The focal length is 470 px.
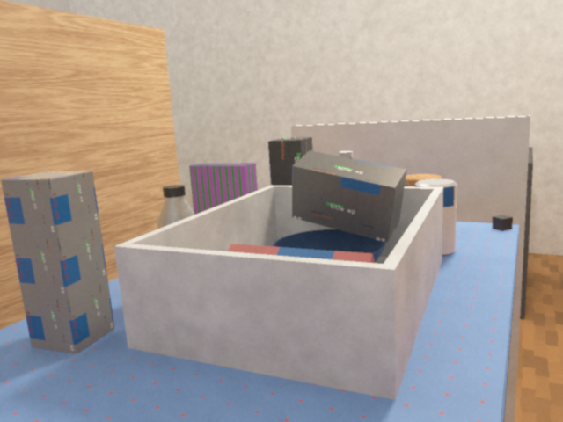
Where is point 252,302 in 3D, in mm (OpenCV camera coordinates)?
(-27, 88, 451)

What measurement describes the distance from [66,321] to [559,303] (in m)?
2.386

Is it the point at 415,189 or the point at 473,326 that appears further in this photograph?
the point at 415,189

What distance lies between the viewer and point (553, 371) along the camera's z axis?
5.652 ft

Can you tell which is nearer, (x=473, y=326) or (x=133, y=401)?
(x=133, y=401)

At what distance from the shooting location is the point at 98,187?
3.576 feet

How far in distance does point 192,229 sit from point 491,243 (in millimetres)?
541

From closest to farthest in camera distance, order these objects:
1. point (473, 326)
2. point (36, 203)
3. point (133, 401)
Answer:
point (133, 401) < point (36, 203) < point (473, 326)

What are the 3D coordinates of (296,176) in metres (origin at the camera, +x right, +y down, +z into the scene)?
(0.022, -0.053, 0.725)

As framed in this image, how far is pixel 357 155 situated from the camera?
126.6 centimetres

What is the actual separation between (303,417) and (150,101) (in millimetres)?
1017

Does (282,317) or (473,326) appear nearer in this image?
(282,317)

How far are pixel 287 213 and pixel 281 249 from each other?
12.16 inches

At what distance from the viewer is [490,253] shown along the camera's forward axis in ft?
2.577

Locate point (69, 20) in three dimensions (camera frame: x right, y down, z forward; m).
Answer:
(-0.451, -0.406, 1.004)

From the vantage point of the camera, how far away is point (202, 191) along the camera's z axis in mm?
2612

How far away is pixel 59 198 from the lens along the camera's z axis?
19.58 inches

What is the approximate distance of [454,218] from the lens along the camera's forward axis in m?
0.778

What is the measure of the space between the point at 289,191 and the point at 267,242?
0.324 ft

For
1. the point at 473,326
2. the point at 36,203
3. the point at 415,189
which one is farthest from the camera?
the point at 415,189

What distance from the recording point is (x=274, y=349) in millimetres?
453

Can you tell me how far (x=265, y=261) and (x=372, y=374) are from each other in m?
0.138

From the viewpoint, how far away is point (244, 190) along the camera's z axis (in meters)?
2.483
